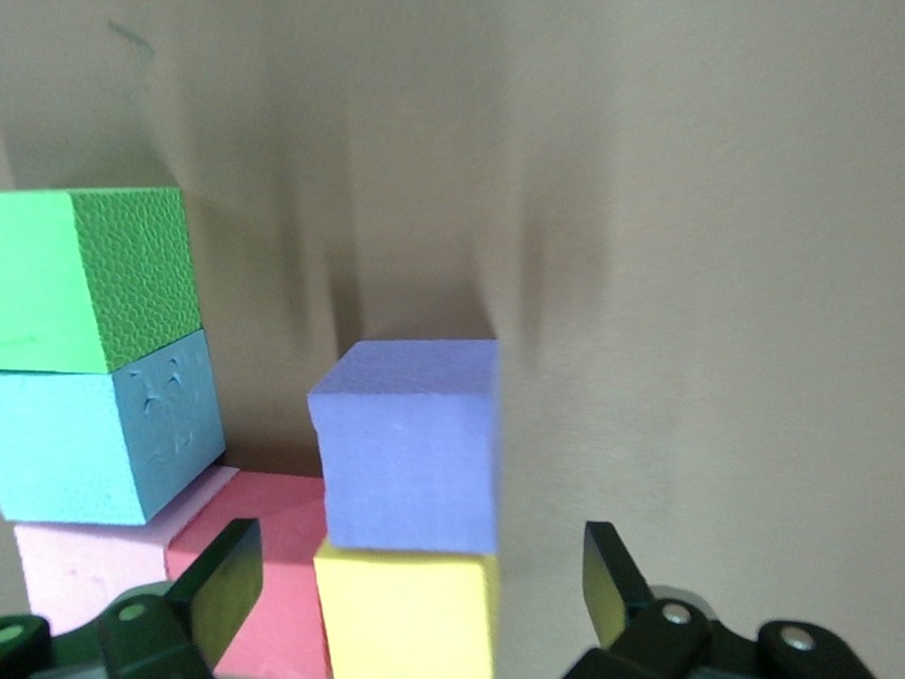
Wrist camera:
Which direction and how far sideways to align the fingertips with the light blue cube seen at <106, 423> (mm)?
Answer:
left 113 mm
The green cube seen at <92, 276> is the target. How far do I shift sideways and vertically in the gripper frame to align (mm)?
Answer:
left 109 mm, up 83 mm
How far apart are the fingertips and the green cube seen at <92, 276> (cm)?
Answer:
13.9 cm
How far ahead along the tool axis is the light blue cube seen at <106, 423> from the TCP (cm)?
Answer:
2.9 cm
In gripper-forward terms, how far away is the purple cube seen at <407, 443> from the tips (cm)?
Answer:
1.6 cm
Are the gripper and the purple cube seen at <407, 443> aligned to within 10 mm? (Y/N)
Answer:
N
